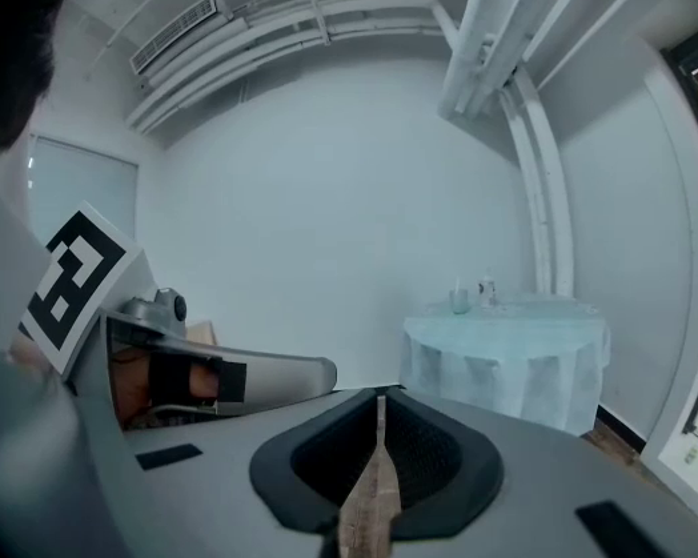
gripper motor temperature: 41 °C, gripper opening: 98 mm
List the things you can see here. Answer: Gripper, black-and-white marker, covered table, cup, white bottle or can, pipes, air vent, walls
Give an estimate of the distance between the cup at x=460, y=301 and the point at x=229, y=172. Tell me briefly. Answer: Roughly 1.93 m in a straight line.
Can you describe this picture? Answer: A fisheye view past a grey gripper shows a plain white room with pipes along the walls and ceiling, a cloth-covered table on the right and a black-and-white marker on the left.
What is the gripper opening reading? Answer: 98 mm
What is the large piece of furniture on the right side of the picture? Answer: A round table with a cloth
